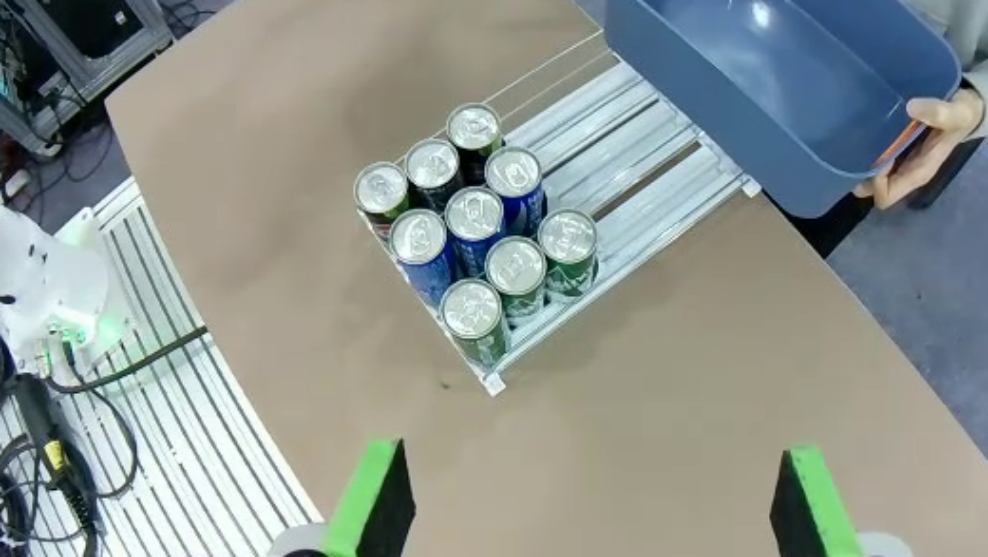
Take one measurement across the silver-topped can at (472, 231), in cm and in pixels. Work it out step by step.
Actual size ≈ 4.4 cm
Opposite edges: (452, 233), (503, 230)
Size in the image = √((503 - 452)² + (233 - 230)²) = 51 px
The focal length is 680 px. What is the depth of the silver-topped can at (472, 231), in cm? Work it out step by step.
Depth = focal length · actual size / size in the image = 680 · 4.4 / 51 = 58.7 cm
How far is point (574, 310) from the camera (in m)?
0.708
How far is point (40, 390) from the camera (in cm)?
75.1
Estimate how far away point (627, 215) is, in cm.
74.1
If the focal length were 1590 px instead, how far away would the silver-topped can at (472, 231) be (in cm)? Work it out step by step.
Depth = focal length · actual size / size in the image = 1590 · 4.4 / 51 = 137.2 cm
